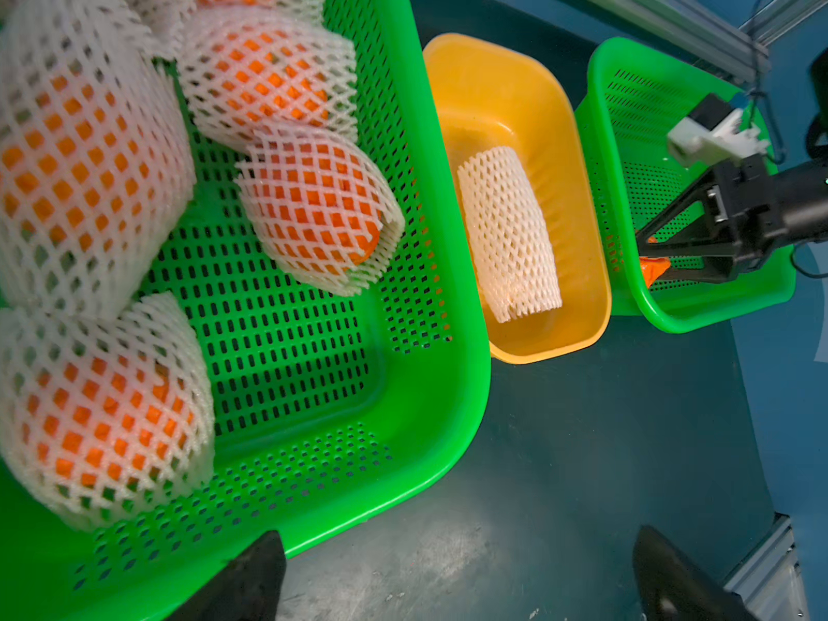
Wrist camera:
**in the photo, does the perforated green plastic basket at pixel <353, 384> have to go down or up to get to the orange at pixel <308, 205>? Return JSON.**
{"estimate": "up"}

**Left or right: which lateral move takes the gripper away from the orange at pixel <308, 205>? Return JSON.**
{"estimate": "right"}

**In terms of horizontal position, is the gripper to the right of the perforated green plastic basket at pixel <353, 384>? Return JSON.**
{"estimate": true}

